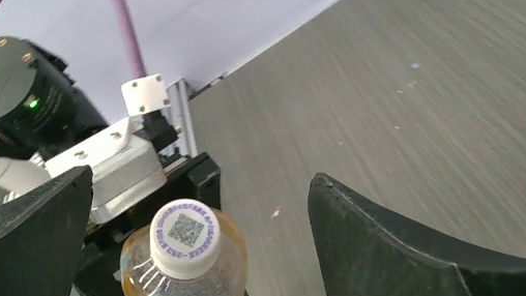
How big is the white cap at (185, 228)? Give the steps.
Actual span ≈ 3.3 cm
Endpoints: (185, 199), (185, 278)
Span in the image = 278 - 199 = 79 px
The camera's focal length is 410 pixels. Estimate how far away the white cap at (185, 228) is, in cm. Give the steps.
Distance = focal length * actual span / span in the image = 410 * 3.3 / 79 = 17.1 cm
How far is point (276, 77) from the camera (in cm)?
68.1
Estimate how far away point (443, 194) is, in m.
0.426
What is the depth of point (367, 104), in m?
0.545
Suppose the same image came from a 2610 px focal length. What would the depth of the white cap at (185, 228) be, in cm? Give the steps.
Distance = focal length * actual span / span in the image = 2610 * 3.3 / 79 = 109.0 cm
